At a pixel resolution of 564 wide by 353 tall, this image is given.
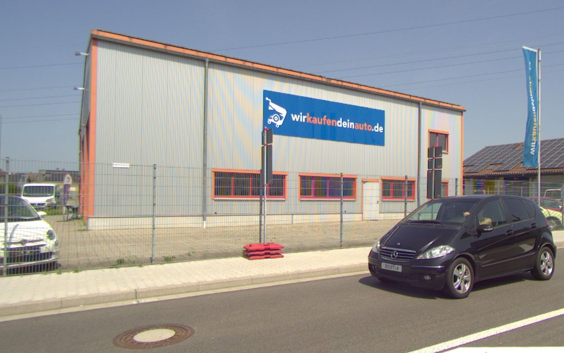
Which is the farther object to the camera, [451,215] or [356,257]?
[356,257]

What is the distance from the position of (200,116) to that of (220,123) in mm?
963

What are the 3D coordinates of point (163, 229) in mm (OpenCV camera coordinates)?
(-4590, 1972, 15259)

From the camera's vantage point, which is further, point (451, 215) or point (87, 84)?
point (87, 84)

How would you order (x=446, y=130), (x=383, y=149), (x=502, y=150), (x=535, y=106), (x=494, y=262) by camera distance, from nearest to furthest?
1. (x=494, y=262)
2. (x=535, y=106)
3. (x=383, y=149)
4. (x=446, y=130)
5. (x=502, y=150)

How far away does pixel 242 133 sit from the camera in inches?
727

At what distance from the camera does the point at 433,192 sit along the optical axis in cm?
1189

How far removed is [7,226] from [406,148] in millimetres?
20877

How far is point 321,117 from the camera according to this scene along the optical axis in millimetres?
20619

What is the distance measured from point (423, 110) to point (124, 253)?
20.6 metres

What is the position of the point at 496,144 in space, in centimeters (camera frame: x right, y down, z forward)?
(3111, -454, 5388)

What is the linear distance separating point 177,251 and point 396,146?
55.6 ft

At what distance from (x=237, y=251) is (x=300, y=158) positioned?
10591 mm

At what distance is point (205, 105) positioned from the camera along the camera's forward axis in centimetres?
1755

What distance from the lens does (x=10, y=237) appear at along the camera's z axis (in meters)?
7.45

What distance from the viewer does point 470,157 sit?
52582 mm

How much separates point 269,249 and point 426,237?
12.6 feet

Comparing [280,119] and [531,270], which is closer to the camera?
[531,270]

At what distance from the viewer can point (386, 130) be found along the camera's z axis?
75.2 feet

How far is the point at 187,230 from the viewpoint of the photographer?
15023mm

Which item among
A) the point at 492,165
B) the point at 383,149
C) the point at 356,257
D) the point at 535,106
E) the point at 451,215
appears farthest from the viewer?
the point at 492,165

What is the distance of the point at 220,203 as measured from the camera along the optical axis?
17.9 meters

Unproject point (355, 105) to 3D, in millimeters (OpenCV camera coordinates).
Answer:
(4203, -3874, 21743)
